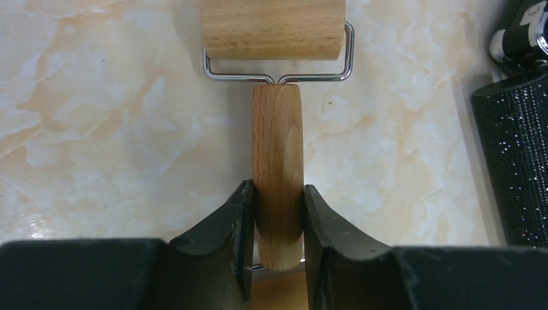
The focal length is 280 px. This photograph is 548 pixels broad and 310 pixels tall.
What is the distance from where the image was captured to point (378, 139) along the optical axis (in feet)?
0.587

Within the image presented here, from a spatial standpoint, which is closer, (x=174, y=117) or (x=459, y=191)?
(x=174, y=117)

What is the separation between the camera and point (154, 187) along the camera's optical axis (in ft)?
0.462

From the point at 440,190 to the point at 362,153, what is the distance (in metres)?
0.072

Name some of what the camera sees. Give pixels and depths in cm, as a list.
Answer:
- small roller (278,128): 12.7 cm

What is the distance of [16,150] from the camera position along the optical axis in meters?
0.122

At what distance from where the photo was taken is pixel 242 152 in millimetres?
153

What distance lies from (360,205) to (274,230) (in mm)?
73

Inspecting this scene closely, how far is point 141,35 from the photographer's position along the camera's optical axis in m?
0.133

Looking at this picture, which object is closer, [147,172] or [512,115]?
[147,172]

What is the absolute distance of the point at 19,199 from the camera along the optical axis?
0.407ft

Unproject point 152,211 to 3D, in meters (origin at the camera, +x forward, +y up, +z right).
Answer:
(0.141, -0.029, -0.064)

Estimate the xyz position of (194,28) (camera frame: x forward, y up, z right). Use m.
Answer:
(0.140, 0.064, -0.043)

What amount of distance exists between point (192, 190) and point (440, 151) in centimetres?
16.8

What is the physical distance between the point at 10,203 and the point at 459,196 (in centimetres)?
26.6

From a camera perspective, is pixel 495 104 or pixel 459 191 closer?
pixel 495 104

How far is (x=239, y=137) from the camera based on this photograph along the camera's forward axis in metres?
0.152

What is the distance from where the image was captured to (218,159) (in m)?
0.149
